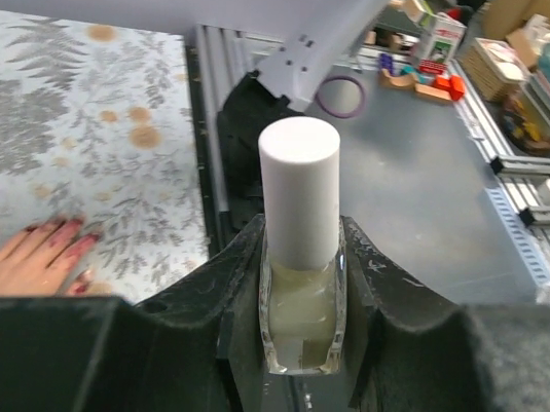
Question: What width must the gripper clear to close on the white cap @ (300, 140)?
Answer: 1.5 cm.

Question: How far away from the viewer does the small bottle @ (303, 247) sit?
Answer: 9.6 cm.

